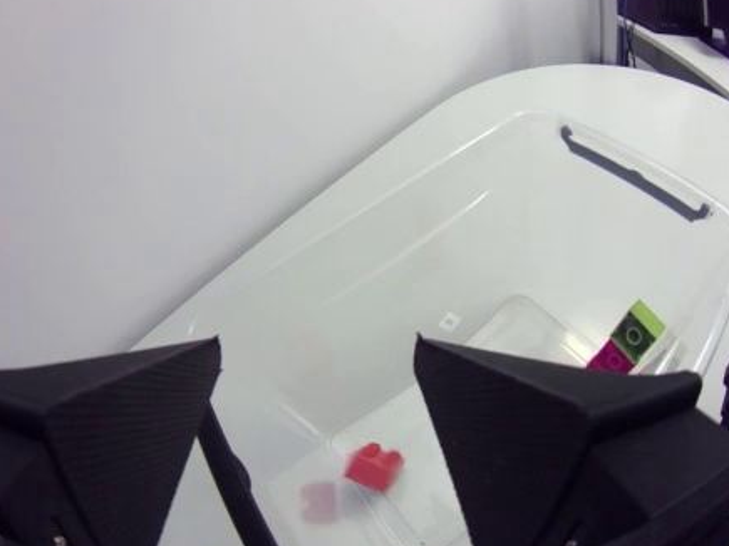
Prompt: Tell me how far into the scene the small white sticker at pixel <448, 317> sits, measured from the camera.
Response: I'd say 30.1cm.

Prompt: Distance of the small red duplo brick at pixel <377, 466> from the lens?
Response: Close to 25.5cm.

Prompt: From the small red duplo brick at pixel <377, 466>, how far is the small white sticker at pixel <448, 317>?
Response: The distance is about 12.8cm.

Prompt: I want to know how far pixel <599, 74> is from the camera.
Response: It's roughly 60.9cm from the lens.

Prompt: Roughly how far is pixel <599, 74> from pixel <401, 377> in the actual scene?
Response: Around 74.7cm, point to point.

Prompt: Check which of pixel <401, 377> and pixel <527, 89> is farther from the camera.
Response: Pixel <527, 89> is the farther one.

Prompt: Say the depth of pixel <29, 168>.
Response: About 24.6cm.

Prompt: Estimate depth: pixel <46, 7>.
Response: Depth: 18.3cm.

